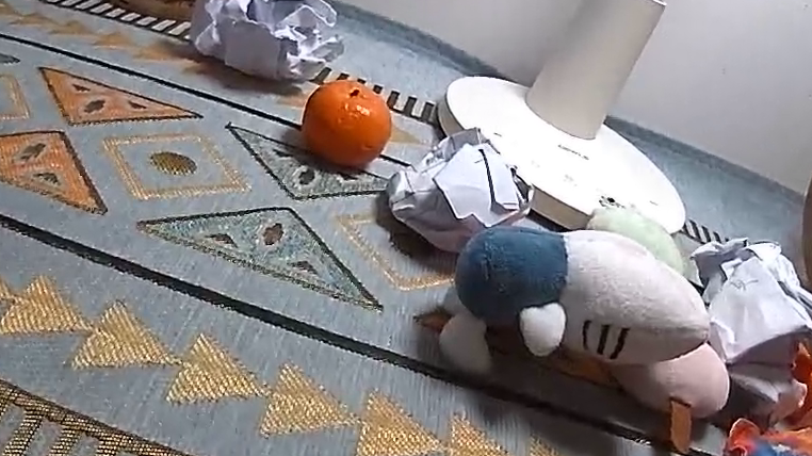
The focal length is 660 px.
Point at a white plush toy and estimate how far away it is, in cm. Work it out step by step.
Location: (580, 291)
Edges: (568, 232), (574, 351)
Apparent size = √((574 − 568)² + (351 − 232)²) = 119 px
Physical size ≈ 3.8 cm
Distance from the camera = focal length × physical size / apparent size = 660 × 3.8 / 119 = 21.1 cm
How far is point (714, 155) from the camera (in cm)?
45.4
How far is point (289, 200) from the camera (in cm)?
24.6
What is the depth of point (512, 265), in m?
0.195
